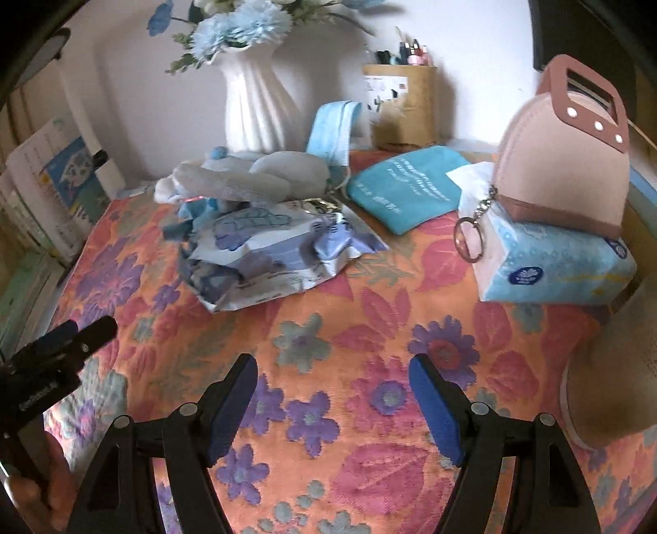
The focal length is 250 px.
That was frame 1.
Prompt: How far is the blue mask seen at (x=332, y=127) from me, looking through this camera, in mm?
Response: About 199 mm.

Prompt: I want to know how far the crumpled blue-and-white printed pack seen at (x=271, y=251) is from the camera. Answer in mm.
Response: About 135 mm.

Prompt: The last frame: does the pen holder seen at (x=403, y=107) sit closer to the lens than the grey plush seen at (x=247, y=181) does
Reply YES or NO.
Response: NO.

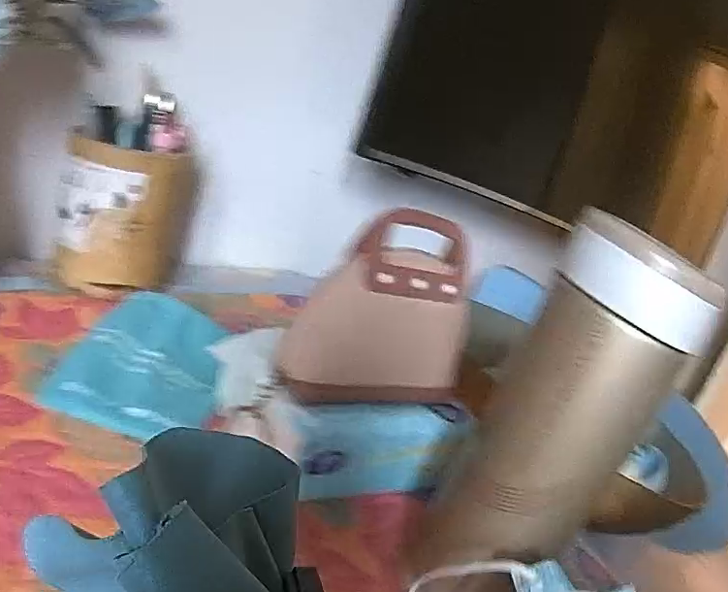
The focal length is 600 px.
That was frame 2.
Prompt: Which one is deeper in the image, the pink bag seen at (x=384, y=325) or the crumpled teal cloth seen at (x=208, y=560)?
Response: The pink bag.

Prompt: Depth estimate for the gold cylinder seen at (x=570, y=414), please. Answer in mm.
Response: About 226 mm.

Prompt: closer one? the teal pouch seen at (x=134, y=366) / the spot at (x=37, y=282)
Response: The teal pouch seen at (x=134, y=366).

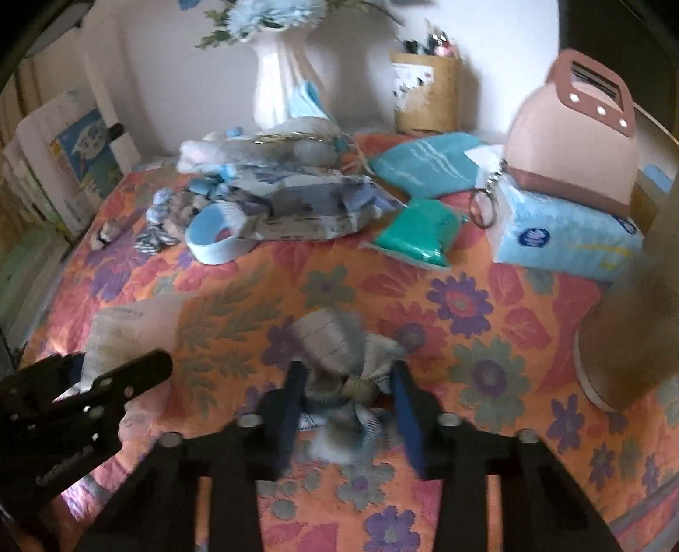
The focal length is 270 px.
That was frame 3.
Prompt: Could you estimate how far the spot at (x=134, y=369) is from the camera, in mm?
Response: About 102 mm.

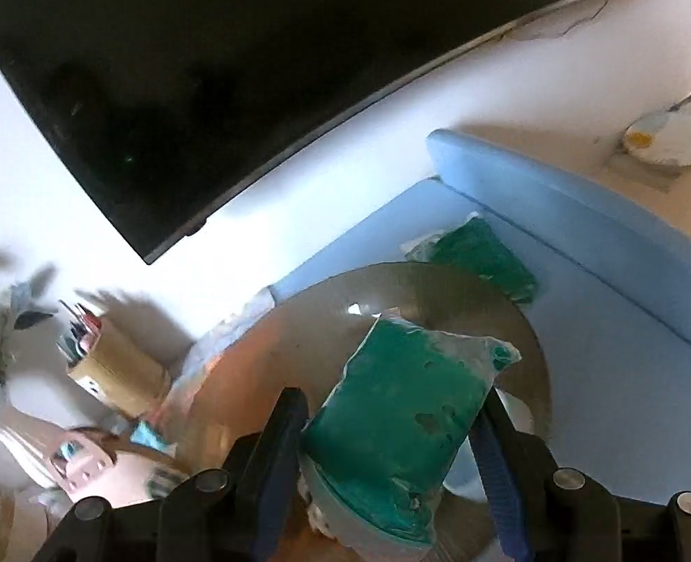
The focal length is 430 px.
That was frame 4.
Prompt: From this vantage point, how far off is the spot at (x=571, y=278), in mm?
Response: About 319 mm.

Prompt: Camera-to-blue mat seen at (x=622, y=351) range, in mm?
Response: About 250 mm.

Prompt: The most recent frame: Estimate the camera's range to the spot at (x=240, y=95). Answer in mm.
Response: About 353 mm.

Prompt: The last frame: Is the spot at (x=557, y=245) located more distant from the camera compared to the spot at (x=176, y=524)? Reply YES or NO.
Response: YES.

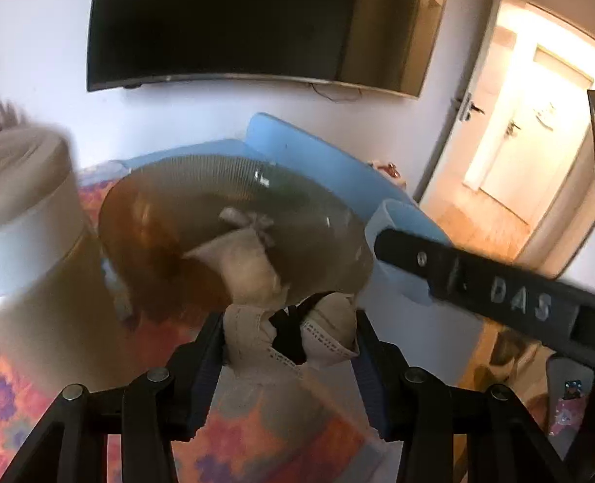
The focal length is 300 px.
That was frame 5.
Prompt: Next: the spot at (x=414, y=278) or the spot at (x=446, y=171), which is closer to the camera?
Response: The spot at (x=414, y=278).

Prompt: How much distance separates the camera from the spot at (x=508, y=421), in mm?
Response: About 50 mm.

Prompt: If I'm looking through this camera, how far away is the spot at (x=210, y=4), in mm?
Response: About 297 mm.

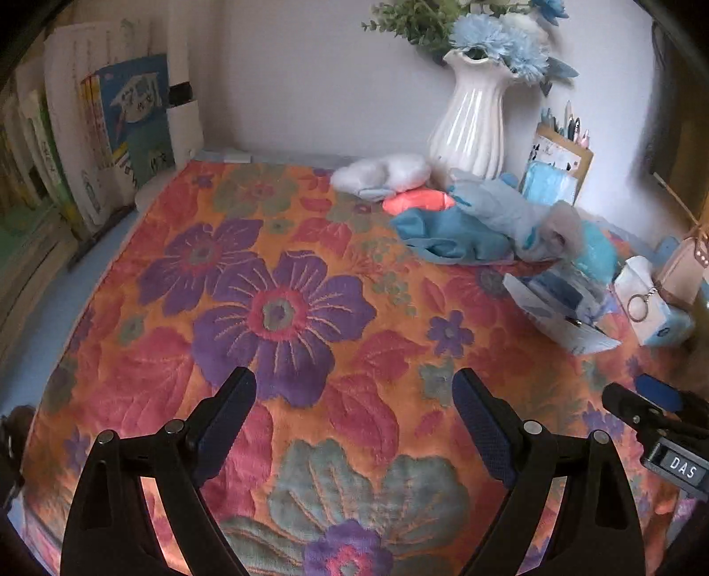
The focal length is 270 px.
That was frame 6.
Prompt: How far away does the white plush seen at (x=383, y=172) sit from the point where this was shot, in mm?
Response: About 212 mm.

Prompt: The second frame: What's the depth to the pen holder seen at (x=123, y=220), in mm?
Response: About 405 mm.

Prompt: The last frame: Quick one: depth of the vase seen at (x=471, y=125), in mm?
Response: About 211 mm.

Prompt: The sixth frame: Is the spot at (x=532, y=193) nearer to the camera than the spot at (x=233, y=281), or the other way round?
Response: The spot at (x=233, y=281).

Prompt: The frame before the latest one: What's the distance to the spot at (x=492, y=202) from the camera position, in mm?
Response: About 3022 mm.

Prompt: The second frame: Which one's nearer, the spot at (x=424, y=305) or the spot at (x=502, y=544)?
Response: The spot at (x=502, y=544).

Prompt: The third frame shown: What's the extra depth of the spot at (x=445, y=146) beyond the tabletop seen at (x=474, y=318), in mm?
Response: About 104 mm.

